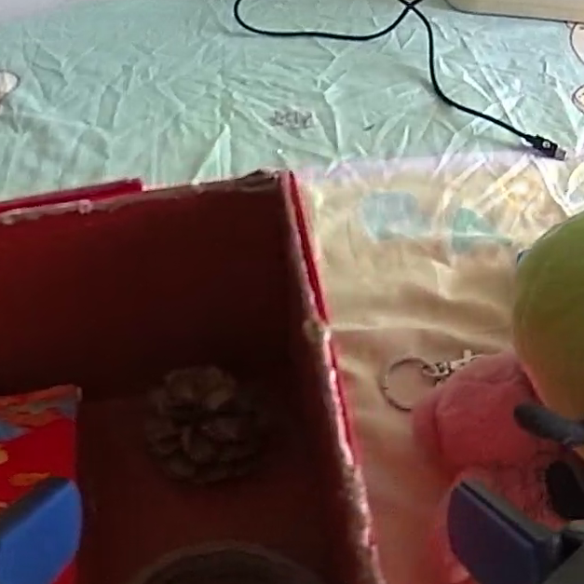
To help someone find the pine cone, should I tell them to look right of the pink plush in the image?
no

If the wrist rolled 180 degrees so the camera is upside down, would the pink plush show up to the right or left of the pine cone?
left

